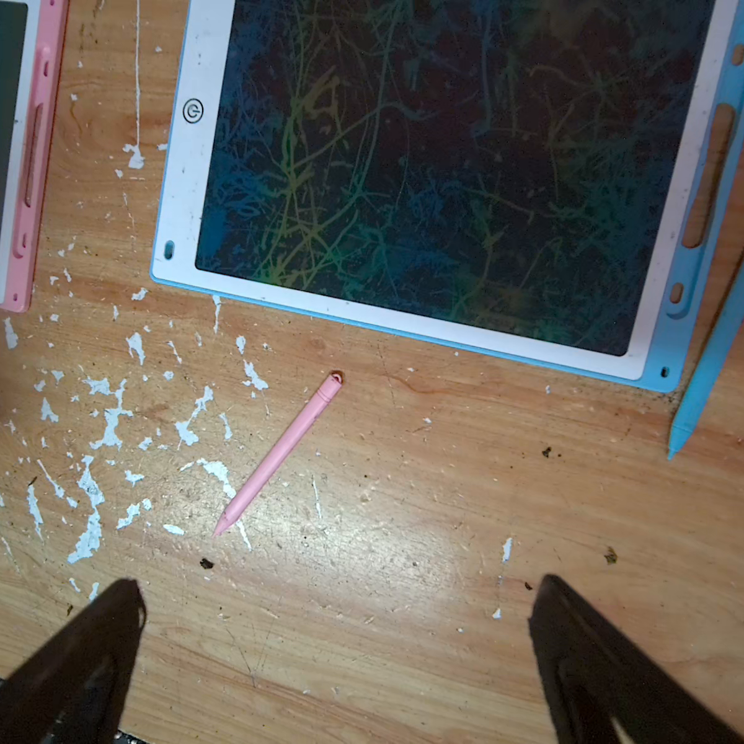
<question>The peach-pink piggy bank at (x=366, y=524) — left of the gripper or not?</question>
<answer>No peach-pink piggy bank visible</answer>
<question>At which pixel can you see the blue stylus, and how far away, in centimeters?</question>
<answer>(x=734, y=322), 19 cm</answer>
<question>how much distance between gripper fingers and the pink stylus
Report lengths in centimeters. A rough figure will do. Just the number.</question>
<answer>15</answer>
